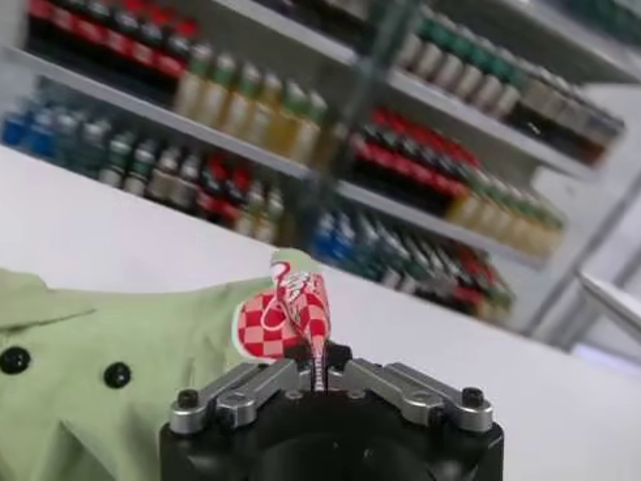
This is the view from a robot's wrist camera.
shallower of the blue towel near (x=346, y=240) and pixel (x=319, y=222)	no blue towel in this image
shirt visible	yes
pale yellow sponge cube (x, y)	not in view
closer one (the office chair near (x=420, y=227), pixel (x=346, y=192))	not in the image
